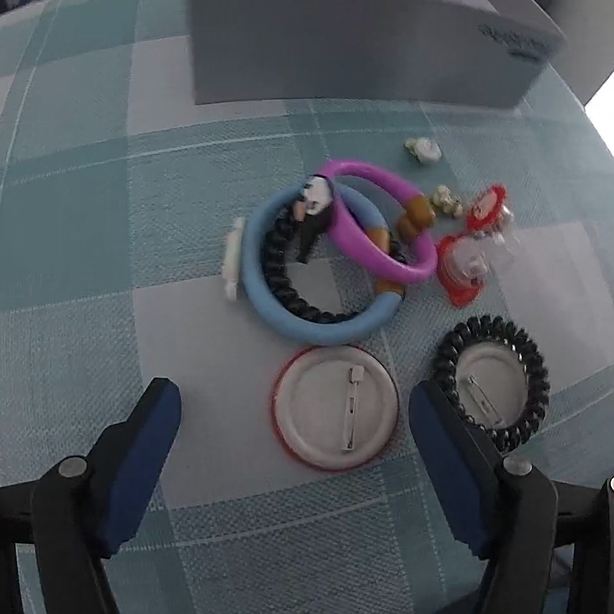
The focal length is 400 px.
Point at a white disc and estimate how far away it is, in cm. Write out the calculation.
Position in the image: (309, 400)
Opposite edges: (272, 408), (398, 408)
Span in pixels = 398 - 272 = 126 px
True span: about 4.2 cm
Distance from the camera = focal length * true span / span in pixels = 400 * 4.2 / 126 = 13.3 cm
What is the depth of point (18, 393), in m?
0.111
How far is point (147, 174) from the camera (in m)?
0.147
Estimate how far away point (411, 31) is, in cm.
13.7
